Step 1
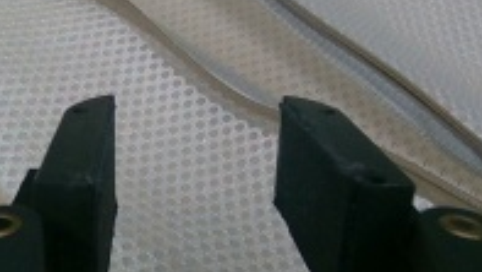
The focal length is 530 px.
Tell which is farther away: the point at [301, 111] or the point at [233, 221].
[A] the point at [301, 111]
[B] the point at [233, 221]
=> B
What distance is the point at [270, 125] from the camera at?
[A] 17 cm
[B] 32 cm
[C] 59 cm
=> A
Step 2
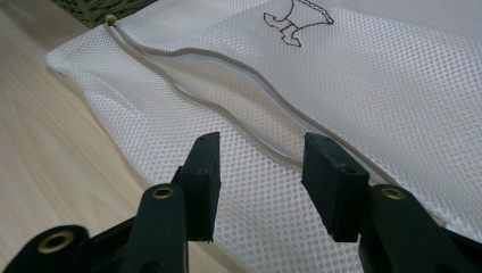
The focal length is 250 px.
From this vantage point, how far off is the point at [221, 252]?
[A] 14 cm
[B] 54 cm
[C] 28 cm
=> A
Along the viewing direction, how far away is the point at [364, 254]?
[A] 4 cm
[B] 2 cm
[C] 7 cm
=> C
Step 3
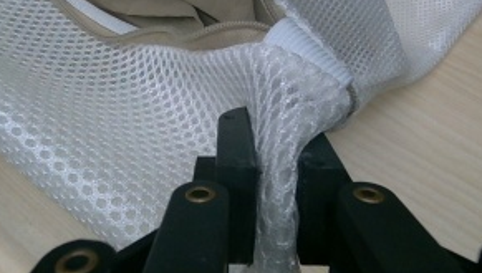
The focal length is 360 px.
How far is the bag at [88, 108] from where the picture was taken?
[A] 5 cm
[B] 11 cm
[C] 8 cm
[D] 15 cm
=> D
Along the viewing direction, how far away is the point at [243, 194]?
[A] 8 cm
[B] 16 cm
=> A
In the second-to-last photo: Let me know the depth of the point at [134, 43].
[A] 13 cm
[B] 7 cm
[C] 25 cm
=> C
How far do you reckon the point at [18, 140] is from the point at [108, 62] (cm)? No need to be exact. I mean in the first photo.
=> 4 cm
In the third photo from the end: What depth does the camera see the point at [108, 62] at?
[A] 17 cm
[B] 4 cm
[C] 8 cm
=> A
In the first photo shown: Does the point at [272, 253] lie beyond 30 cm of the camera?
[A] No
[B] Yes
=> A
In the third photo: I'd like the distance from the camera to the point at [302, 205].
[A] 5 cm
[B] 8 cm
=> B
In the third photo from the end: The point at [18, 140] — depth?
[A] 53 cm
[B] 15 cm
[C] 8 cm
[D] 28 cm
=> B
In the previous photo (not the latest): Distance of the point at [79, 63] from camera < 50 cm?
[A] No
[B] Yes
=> B
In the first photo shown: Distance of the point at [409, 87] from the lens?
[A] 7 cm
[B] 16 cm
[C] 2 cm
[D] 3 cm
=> B
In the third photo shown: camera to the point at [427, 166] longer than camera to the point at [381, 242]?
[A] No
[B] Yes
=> B
